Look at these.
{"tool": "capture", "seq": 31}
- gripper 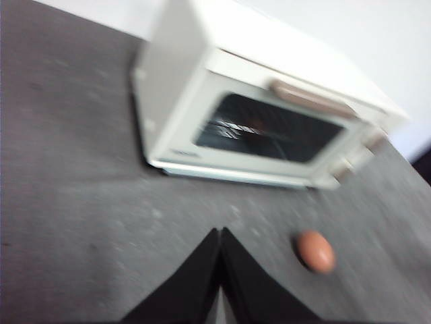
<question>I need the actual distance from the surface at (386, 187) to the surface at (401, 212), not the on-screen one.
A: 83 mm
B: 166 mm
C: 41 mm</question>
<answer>A</answer>
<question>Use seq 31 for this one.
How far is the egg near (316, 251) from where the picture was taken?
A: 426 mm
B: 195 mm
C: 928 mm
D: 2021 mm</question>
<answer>A</answer>
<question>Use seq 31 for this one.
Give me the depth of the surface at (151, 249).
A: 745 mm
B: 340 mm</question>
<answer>B</answer>
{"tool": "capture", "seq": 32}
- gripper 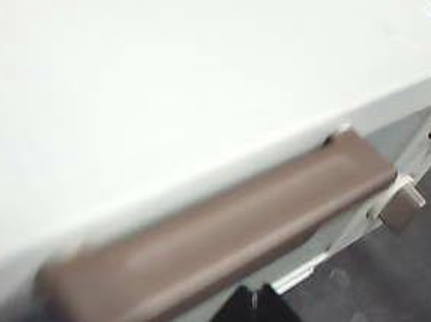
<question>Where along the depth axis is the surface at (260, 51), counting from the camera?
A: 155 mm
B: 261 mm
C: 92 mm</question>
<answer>B</answer>
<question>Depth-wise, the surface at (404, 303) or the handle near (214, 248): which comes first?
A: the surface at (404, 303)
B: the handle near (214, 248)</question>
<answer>B</answer>
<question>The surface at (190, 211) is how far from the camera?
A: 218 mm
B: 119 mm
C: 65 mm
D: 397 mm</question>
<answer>A</answer>
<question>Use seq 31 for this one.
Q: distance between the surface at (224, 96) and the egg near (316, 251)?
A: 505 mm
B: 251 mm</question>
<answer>B</answer>
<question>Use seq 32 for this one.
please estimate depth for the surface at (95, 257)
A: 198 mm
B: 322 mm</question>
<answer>A</answer>
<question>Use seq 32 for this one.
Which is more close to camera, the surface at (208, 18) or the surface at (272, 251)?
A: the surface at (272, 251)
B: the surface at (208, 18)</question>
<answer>A</answer>
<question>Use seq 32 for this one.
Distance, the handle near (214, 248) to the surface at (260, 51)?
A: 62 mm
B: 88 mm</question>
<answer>B</answer>
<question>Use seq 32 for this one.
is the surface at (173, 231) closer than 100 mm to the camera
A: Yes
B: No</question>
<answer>B</answer>
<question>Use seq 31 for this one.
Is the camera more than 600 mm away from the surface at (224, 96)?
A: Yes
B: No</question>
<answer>B</answer>
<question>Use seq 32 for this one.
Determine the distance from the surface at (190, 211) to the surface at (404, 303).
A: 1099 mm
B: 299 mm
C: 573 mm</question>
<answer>B</answer>
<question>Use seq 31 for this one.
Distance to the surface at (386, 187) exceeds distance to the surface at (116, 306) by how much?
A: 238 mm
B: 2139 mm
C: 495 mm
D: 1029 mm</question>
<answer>C</answer>
